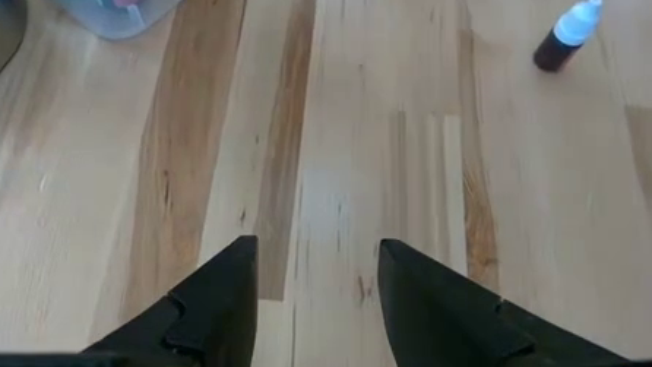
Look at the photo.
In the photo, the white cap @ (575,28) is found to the right of the gripper.
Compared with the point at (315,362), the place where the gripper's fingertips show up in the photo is higher.
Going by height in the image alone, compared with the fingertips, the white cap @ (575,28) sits higher.
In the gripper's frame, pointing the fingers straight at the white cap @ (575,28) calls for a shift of 0.147 m right and 0.046 m up.
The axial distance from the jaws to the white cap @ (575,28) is 0.172 m.
